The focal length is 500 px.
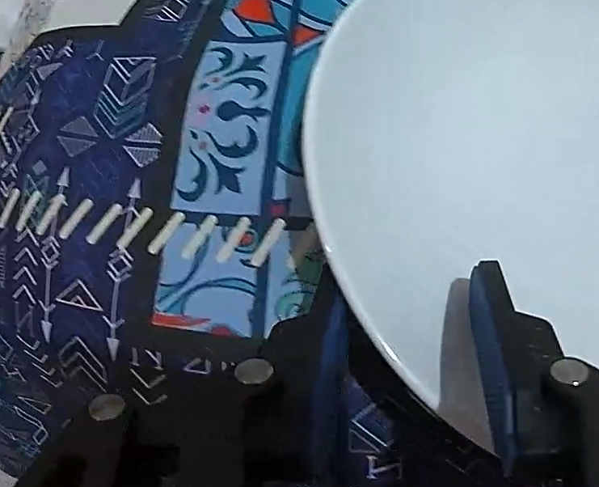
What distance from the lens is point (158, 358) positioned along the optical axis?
0.430 feet

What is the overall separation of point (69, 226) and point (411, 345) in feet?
0.341

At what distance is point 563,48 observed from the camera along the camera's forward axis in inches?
6.11

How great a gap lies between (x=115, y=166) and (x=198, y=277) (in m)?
0.044

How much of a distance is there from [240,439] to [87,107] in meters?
0.124

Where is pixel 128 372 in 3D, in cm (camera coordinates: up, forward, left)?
(-3.7, 13.2, 4.9)

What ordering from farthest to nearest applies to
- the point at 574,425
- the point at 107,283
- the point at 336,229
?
1. the point at 107,283
2. the point at 336,229
3. the point at 574,425

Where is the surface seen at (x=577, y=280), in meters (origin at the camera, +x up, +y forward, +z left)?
(-0.014, 0.135, -0.083)

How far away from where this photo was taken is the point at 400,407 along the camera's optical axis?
0.124m

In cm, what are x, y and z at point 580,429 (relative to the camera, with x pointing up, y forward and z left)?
(-3.1, 6.4, -4.0)

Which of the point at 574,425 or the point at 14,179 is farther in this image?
the point at 14,179

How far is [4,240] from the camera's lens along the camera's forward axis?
0.478 ft

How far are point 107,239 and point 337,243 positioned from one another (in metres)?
0.071

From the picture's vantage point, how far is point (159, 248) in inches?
5.43

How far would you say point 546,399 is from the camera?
75 mm

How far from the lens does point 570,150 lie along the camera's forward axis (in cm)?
14.9

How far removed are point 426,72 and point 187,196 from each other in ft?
0.266

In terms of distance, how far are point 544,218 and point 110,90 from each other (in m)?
0.148

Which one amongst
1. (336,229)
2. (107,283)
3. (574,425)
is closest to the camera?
(574,425)

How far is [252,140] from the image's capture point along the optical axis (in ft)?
0.469

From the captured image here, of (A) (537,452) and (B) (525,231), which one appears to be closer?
(A) (537,452)

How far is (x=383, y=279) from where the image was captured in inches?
4.57

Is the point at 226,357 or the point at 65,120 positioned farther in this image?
the point at 65,120
